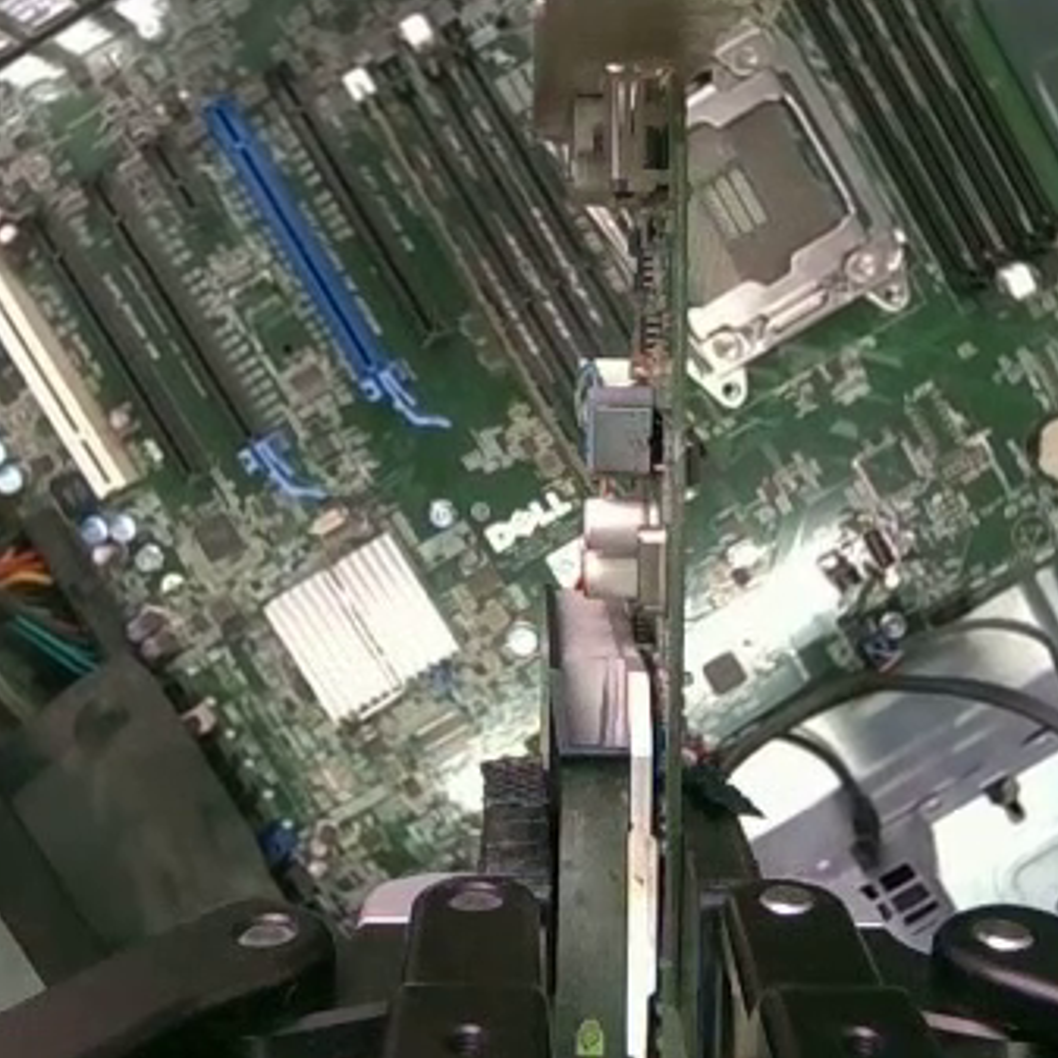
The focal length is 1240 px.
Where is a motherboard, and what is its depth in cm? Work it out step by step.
Location: (249, 280)
Edge pixels: (63, 520), (990, 35)
Apparent size = √((990 − 63)² + (520 − 35)²) = 1046 px
True size ≈ 30.8 cm
Distance = focal length × true size / apparent size = 1240 × 30.8 / 1046 = 36.5 cm
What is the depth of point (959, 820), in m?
0.299
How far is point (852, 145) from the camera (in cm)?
36.2
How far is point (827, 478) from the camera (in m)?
0.372
